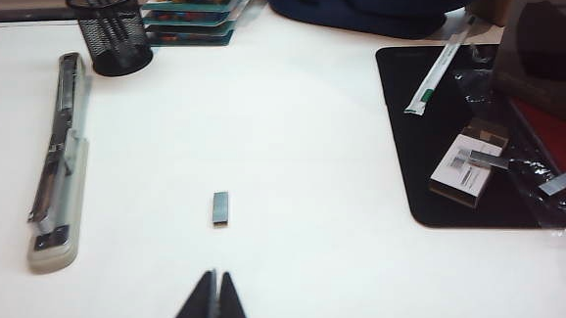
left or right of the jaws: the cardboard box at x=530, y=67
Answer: That's right.
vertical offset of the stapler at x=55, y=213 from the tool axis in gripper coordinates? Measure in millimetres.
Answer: You'd move 191 mm down.
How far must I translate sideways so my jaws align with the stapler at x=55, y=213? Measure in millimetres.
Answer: 167 mm left.
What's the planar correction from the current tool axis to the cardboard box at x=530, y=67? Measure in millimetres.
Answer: You'd move 266 mm right and 110 mm down.
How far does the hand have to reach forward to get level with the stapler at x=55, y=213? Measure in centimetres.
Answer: 21.2 cm more.
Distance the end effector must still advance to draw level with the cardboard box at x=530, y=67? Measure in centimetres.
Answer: 33.6 cm forward.
